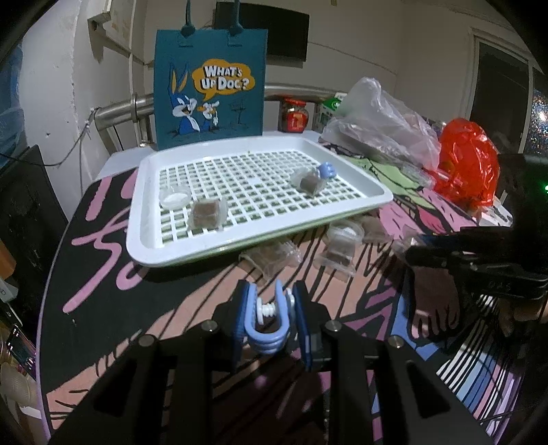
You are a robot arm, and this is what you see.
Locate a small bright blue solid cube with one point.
not visible
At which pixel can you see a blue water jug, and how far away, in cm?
blue water jug not visible
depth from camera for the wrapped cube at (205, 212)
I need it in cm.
20.1
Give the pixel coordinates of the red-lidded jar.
(294, 114)
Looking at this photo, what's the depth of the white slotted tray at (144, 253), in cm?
14.4
